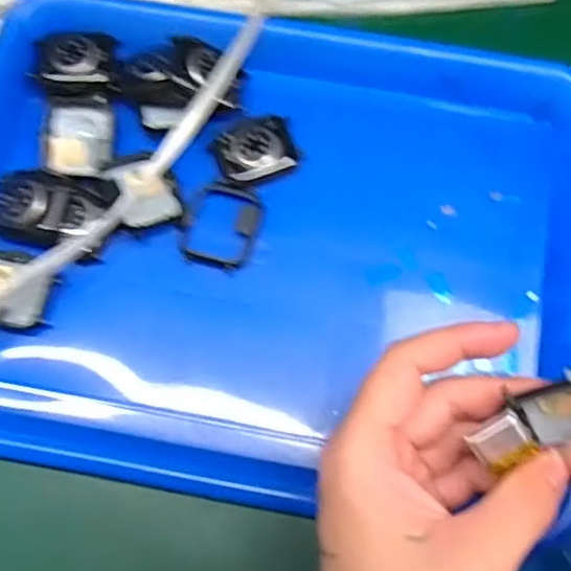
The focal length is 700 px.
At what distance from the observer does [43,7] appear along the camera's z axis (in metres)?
0.38

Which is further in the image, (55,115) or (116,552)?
(55,115)

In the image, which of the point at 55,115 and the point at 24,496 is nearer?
the point at 24,496

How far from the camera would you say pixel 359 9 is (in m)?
0.41

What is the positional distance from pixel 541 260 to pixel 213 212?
0.17 meters

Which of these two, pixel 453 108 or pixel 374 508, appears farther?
pixel 453 108

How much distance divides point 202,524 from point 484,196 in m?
0.23

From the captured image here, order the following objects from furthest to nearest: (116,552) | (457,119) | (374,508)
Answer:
(457,119)
(116,552)
(374,508)

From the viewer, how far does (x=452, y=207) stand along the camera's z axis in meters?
0.37

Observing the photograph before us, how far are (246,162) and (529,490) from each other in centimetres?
21.7

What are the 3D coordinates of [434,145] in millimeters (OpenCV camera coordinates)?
(81, -76, 379)

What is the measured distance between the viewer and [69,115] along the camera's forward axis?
382 mm

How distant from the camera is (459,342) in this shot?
253mm

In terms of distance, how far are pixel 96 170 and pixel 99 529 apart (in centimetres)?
18.2

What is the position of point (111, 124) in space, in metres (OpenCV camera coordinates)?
(-0.094, -0.087, 0.378)

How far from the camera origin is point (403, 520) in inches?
9.21

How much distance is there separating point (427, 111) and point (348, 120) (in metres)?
0.04

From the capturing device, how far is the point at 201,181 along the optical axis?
37.4 centimetres

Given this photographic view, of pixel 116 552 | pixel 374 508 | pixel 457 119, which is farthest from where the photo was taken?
pixel 457 119

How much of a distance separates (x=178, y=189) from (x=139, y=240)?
1.37 inches

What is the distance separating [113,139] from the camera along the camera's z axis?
14.88 inches

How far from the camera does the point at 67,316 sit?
359mm

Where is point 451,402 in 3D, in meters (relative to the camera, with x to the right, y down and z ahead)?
(0.063, 0.044, 0.267)
